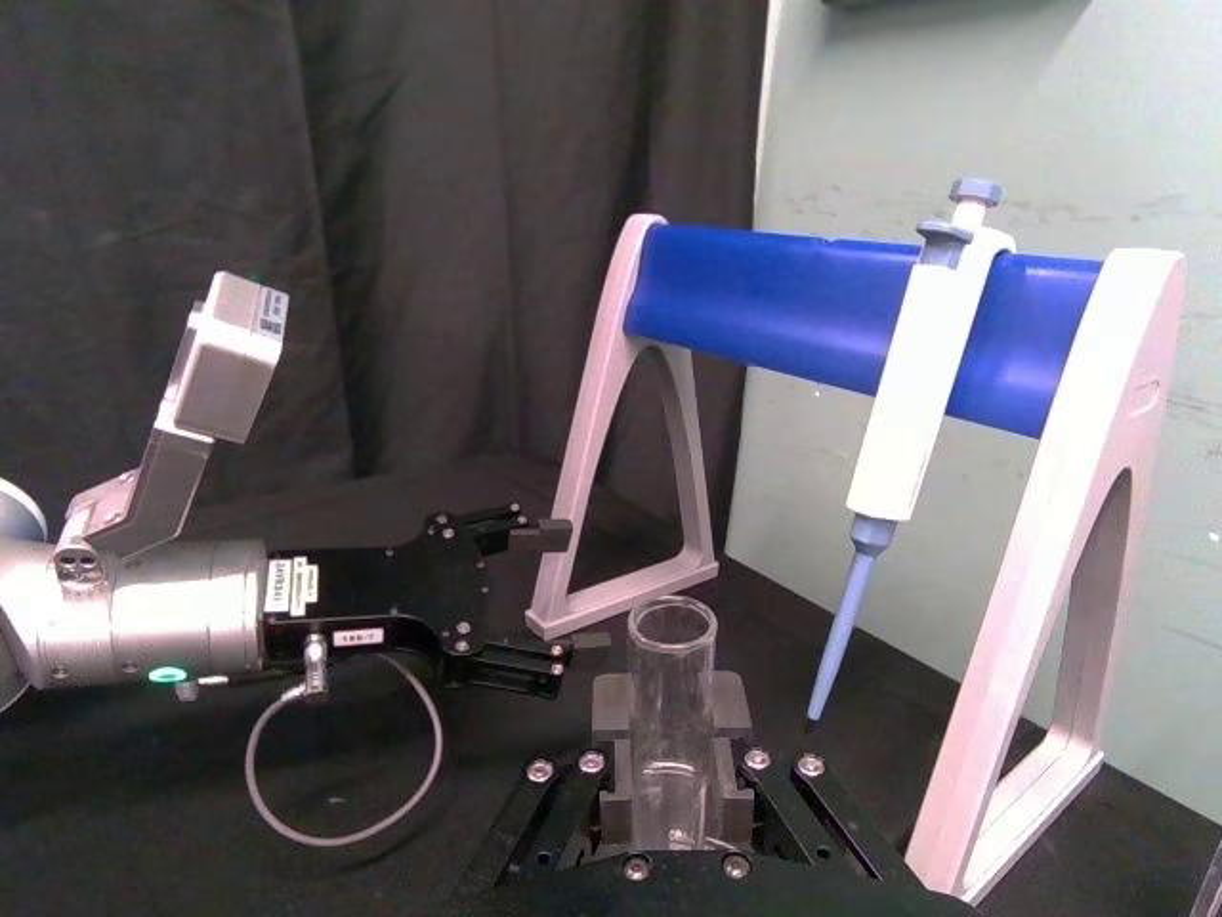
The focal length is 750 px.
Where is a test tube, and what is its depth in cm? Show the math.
Position in the image: (673, 629)
Opposite edges: (631, 723), (713, 723)
Span in the image = 713 − 631 = 82 px
Actual span ≈ 1.5 cm
Distance from the camera = focal length × actual span ÷ span in the image = 750 × 1.5 ÷ 82 = 13.7 cm
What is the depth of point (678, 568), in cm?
61.3
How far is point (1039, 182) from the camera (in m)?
0.662
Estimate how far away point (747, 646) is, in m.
0.525
